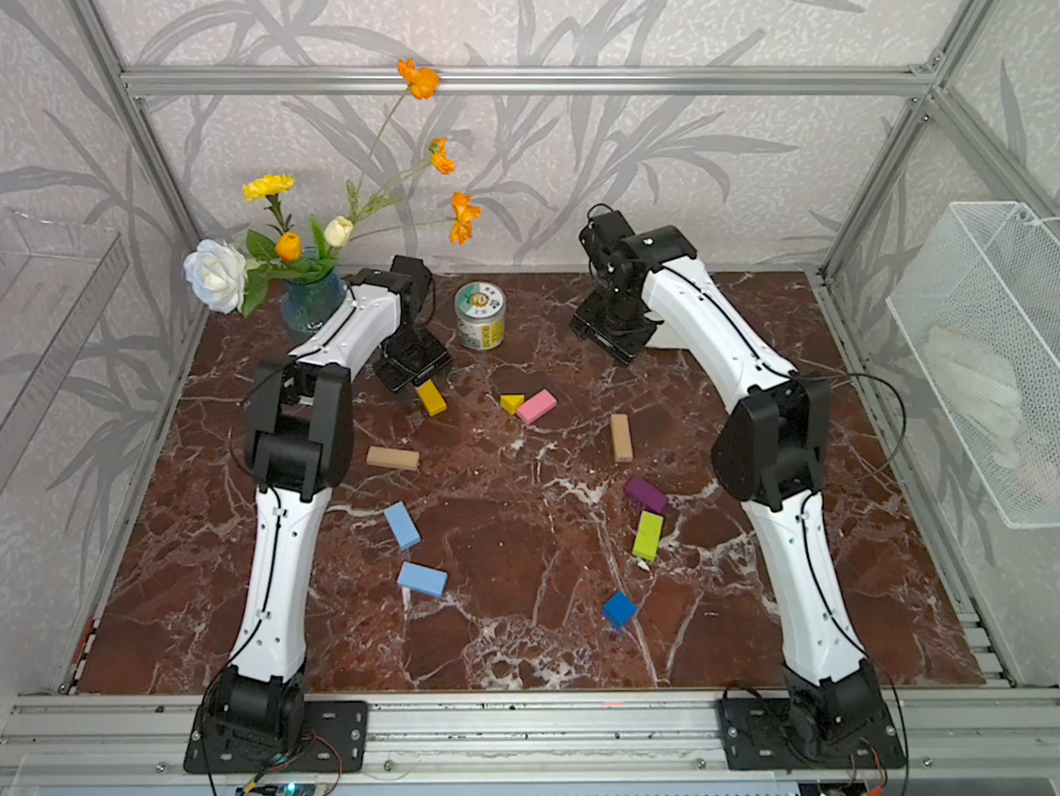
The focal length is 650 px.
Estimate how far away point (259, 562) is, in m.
0.653
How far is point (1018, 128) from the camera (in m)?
0.842
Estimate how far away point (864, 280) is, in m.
1.192
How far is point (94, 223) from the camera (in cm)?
94.1
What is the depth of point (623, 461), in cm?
98.1
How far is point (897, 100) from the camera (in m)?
1.011
